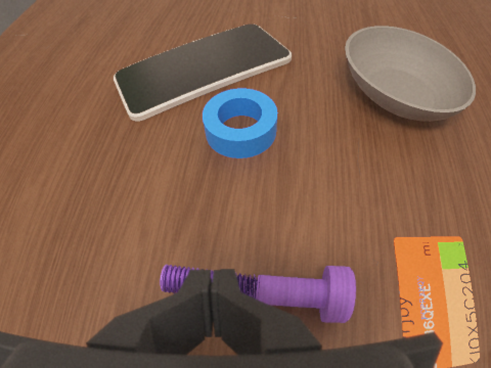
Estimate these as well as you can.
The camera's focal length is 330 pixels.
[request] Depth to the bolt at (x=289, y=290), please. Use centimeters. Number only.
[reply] 15.9
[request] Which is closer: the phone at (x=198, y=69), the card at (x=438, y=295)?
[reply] card
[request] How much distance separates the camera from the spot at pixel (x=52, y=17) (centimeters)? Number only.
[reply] 40.1
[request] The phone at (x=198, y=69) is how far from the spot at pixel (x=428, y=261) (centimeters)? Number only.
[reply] 24.0
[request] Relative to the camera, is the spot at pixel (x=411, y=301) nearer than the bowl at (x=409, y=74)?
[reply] yes
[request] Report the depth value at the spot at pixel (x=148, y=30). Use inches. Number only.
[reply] 13.6
